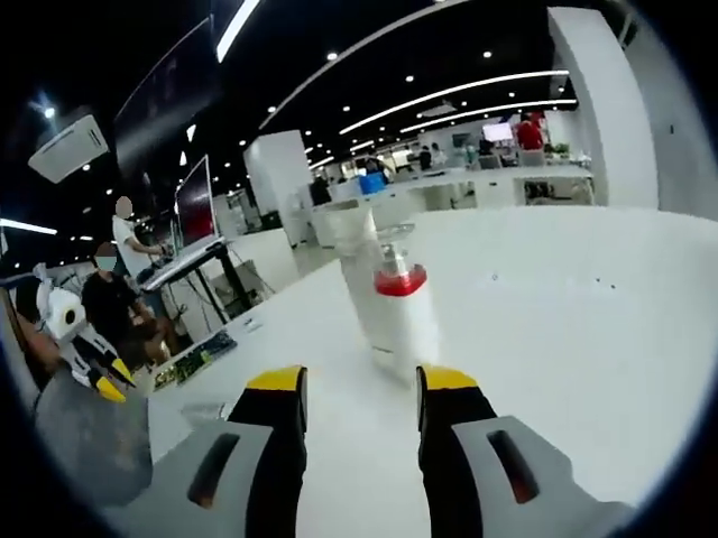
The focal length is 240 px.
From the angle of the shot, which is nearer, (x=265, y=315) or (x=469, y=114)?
(x=265, y=315)

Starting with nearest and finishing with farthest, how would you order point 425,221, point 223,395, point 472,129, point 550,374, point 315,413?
1. point 550,374
2. point 315,413
3. point 223,395
4. point 425,221
5. point 472,129

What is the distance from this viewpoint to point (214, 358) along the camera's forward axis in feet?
1.197

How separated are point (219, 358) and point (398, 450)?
1.201ft

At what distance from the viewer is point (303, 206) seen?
167.11 inches

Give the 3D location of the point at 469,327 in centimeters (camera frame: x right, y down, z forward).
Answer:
(14.5, 8.4, 28.7)

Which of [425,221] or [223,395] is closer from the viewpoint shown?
[223,395]

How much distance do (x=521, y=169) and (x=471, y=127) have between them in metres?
3.249

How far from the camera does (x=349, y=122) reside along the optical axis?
4.786 metres

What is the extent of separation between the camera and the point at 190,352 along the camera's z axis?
398mm

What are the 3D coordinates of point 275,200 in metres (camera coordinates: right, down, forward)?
(-1.680, -1.280, 4.324)

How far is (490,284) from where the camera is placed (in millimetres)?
364

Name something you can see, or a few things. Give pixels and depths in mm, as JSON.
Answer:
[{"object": "pump bottle", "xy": [399, 305], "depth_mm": 182}, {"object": "tall tube", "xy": [351, 249], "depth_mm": 215}]

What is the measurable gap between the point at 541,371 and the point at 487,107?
21.067 feet

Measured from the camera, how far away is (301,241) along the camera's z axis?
4645mm

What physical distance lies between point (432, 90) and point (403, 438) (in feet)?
17.769

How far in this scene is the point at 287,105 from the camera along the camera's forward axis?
3.443 m

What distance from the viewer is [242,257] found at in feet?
6.150
